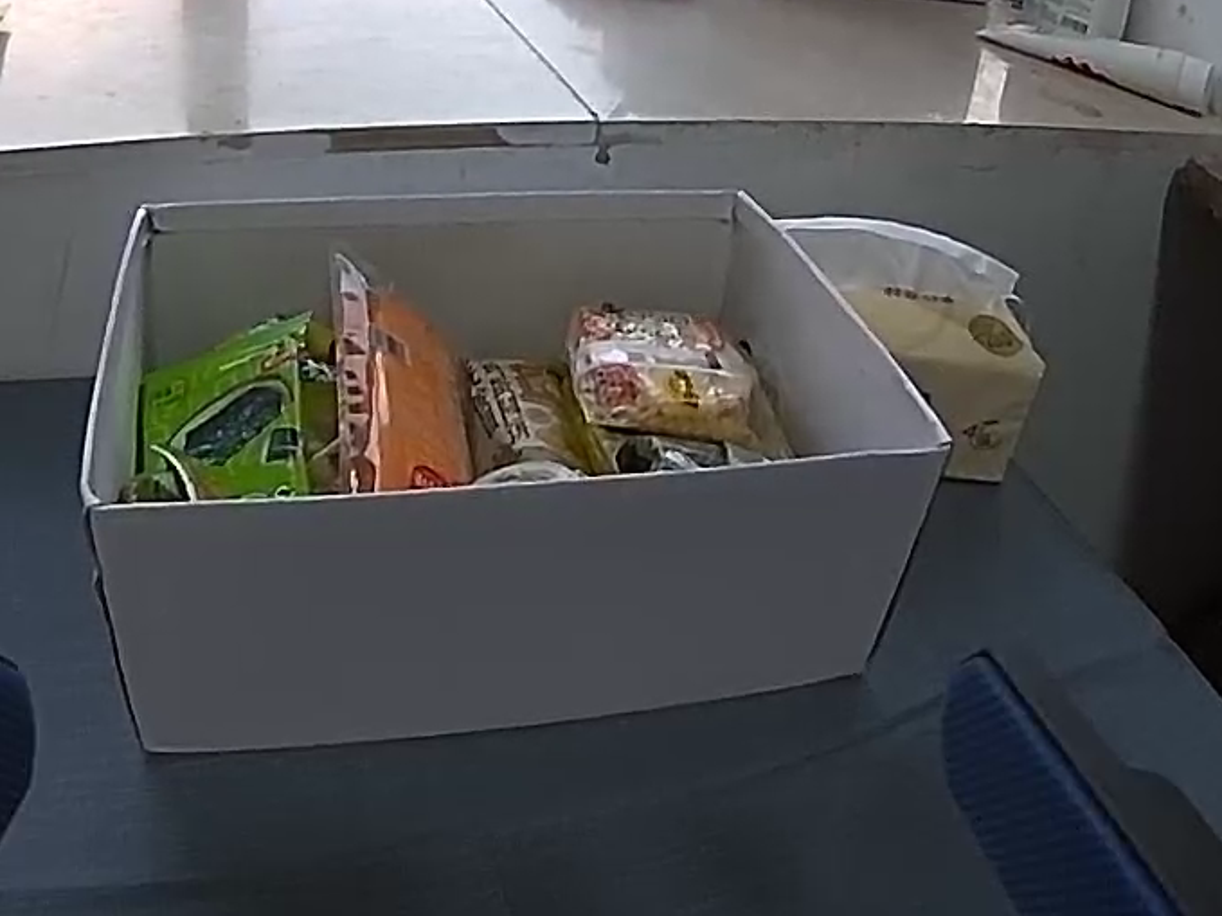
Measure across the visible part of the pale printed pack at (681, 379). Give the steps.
Real size ~ 8.3 cm
Edges: (568, 371), (762, 385)
Size in the image = sqrt((762 - 568)**2 + (385 - 371)**2) = 195 px
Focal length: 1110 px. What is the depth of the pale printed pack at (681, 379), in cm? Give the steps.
Distance from the camera = focal length * real size / size in the image = 1110 * 8.3 / 195 = 47.2 cm
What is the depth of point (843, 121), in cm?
61.2
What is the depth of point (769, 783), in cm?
37.5
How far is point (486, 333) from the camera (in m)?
0.53
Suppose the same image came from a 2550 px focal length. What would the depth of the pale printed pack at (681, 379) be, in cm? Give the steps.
Distance from the camera = focal length * real size / size in the image = 2550 * 8.3 / 195 = 108.5 cm
